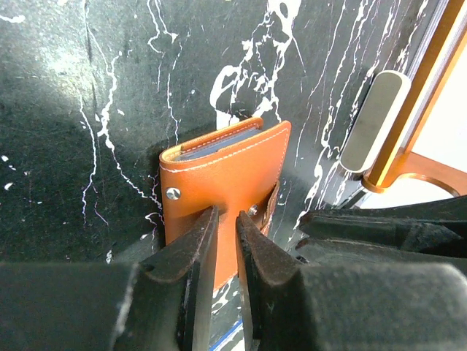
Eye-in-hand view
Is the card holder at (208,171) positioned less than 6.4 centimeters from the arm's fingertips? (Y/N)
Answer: Y
